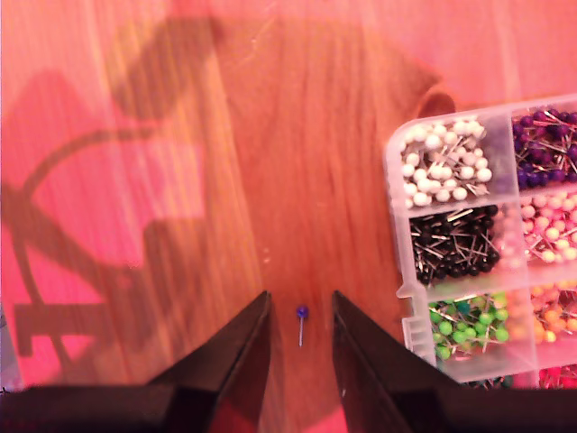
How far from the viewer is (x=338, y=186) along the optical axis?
13.2 centimetres

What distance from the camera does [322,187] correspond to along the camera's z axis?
13.2 centimetres

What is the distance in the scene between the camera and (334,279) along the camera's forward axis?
0.443ft

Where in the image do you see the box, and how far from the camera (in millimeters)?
(478, 262), 129 millimeters

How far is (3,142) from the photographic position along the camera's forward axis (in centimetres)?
13.0

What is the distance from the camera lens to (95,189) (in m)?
0.131

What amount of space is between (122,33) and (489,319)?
5.68 inches

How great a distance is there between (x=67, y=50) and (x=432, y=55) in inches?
4.49

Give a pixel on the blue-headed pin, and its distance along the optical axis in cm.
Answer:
[300,312], 13.5 cm

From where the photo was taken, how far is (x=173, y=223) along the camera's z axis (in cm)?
13.3

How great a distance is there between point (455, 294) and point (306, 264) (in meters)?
0.046

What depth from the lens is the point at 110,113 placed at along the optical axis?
0.129 meters

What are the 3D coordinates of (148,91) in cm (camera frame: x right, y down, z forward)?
(-4.6, -4.0, 12.9)

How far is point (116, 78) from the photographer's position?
0.128 meters

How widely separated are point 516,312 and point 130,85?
5.45 inches

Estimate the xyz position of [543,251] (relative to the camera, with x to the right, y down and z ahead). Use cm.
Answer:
(7.8, 1.0, 12.9)
